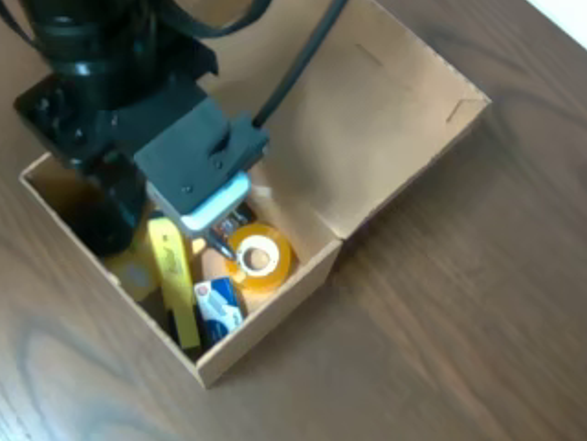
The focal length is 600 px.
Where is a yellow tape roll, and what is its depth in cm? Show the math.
Pixel: (261, 265)
Edges: (254, 290), (264, 225)
Span in pixels = sqrt((264 - 254)^2 + (290 - 225)^2) = 66 px
True span: about 5.6 cm
Depth = focal length * true span / span in pixels = 600 * 5.6 / 66 = 50.9 cm
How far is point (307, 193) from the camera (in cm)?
42.1
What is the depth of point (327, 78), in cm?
44.9
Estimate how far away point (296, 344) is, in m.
0.490
